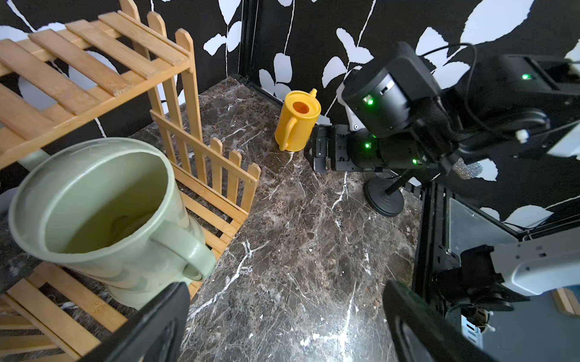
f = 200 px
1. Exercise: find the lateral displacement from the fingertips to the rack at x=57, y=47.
That's 201 mm to the left.
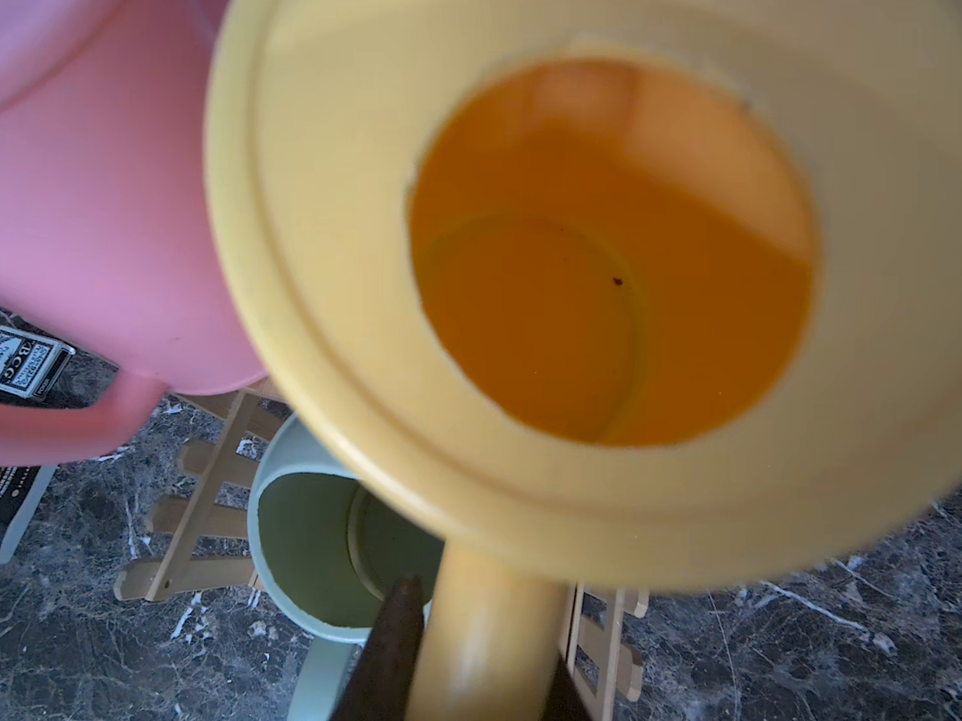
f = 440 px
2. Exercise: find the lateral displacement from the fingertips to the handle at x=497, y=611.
That's 5 mm to the right.
